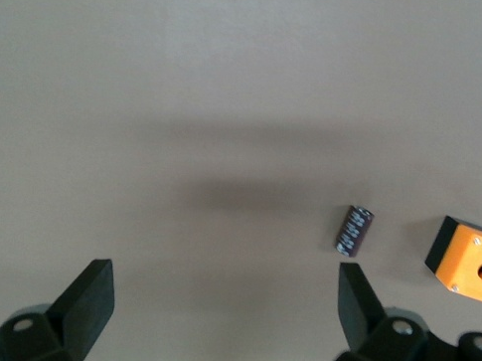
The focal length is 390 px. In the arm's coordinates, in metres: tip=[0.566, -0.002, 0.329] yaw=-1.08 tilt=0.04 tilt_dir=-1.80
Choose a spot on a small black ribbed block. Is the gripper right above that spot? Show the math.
Small black ribbed block: at (355, 232)
Spot straight below the gripper: (236, 142)
Gap right in the image: about 0.149 m
Gap up in the image: about -0.116 m
Image right, in the arm's axes = (cos(yaw), sin(yaw)) = (cos(-1.08), sin(-1.08)) = (0.471, -0.882)
Image up, in the arm's axes = (-sin(yaw), cos(yaw)) = (0.882, 0.471)
Move = gap right * image right + gap up * image up = 0.149 * (0.471, -0.882) + (-0.116) * (0.882, 0.471) = (-0.032, -0.186) m
Goal = tip + move = (0.566, -0.002) + (-0.032, -0.186) = (0.534, -0.188) m
Distance to move = sqrt((-0.032)^2 + (-0.186)^2) = 0.189 m
Lined up (within 0.02 m)? 0.189 >= 0.02, so no
